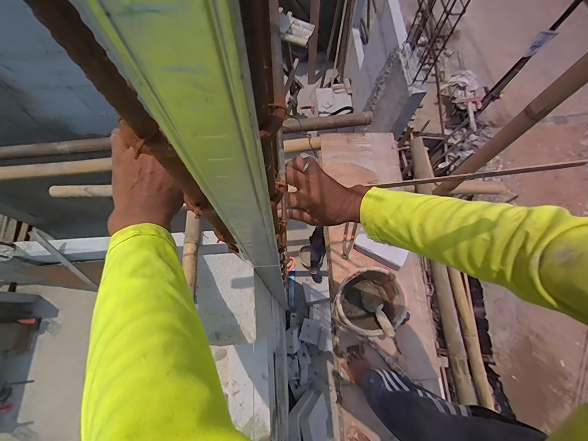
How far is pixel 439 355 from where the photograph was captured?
1.09 metres

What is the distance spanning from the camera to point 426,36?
1.68 metres

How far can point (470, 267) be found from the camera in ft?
1.13

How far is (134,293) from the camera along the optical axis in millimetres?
209

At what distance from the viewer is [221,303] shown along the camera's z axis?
1.167 ft

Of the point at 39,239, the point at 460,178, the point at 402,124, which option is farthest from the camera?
the point at 402,124

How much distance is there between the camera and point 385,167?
52.27 inches

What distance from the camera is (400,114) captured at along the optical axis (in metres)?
1.94

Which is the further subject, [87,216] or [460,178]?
[87,216]

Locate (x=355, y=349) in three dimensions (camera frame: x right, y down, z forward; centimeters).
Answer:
(24.6, 51.0, 108.6)

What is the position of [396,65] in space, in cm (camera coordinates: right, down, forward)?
(73.6, -111.1, 195.5)

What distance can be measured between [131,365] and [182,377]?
3.0cm

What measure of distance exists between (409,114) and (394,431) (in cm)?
183.9

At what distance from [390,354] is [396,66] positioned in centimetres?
189.1

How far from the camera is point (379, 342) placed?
109.5cm

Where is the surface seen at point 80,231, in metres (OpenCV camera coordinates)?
(-1.218, 0.062, 1.559)

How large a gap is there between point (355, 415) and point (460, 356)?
490 millimetres

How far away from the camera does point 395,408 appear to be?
796mm

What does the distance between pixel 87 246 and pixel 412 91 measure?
7.174 ft

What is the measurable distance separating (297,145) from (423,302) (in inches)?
37.81

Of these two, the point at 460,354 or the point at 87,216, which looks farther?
the point at 87,216

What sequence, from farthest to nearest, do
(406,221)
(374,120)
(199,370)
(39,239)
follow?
(374,120), (39,239), (406,221), (199,370)

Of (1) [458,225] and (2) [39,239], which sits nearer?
(1) [458,225]
